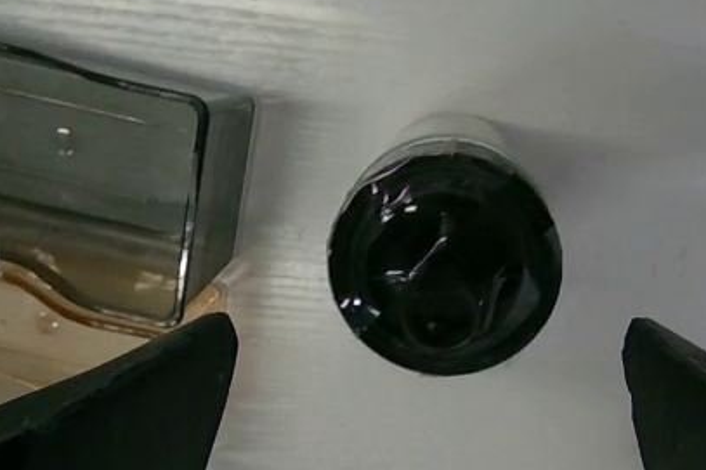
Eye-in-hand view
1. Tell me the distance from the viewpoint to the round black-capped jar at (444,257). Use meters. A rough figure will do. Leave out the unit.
0.17
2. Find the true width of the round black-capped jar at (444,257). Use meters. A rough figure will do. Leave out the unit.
0.06
